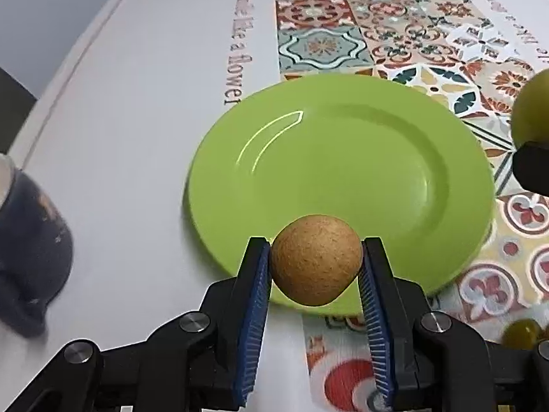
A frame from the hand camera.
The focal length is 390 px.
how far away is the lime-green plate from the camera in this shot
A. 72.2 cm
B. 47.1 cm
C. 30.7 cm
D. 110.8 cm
C
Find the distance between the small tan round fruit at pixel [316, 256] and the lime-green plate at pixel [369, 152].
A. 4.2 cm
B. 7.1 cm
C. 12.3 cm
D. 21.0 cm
D
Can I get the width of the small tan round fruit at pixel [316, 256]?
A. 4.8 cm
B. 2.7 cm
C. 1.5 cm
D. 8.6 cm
B
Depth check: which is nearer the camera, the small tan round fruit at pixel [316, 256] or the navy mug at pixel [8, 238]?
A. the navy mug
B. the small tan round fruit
B
